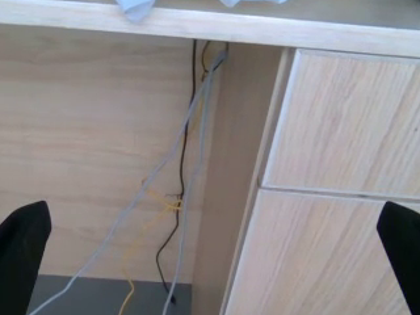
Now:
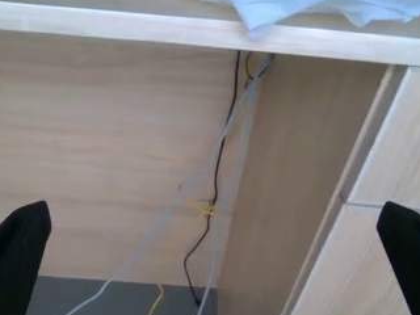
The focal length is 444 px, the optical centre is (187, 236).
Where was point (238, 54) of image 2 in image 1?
[191, 47]
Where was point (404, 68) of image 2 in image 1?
[294, 50]
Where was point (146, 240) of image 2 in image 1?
[118, 236]
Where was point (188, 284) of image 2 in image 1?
[160, 279]
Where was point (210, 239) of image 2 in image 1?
[181, 234]
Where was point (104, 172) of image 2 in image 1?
[71, 167]
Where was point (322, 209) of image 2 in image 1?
[248, 196]
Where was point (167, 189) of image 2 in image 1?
[135, 184]
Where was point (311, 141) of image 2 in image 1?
[245, 129]
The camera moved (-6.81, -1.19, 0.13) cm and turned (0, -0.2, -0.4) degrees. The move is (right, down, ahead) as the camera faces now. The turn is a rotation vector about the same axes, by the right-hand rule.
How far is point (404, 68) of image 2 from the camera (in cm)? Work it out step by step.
Same point in image 1: (294, 50)
Lens distortion: small
Corrected for the turn = (294, 50) rotated by (0, 0.2, 0.4) degrees = (297, 51)
Disparity in x = 297 - 404 = -107 px
Pixels from centre = 297 - 187 = 110 px
Depth = (focal length * move right - pixels from centre * move ahead) / disparity = (444 * (-6.81) - 110 * 0.13) / (-107) = (-3023.64 - 14.3) / (-107) = -3037.94 / (-107) = 28.4 cm
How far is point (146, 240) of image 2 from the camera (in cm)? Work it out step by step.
Same point in image 1: (118, 236)
Lens distortion: small
Corrected for the turn = (118, 236) rotated by (0, 0.2, 0.4) degrees = (120, 236)
Disparity in x = 120 - 146 = -26 px
Pixels from centre = 120 - 187 = -67 px
Depth = (focal length * move right - pixels from centre * move ahead) / disparity = (444 * (-6.81) - (-67) * 0.13) / (-26) = (-3023.64 - (-8.71)) / (-26) = -3014.93 / (-26) = 116.0 cm
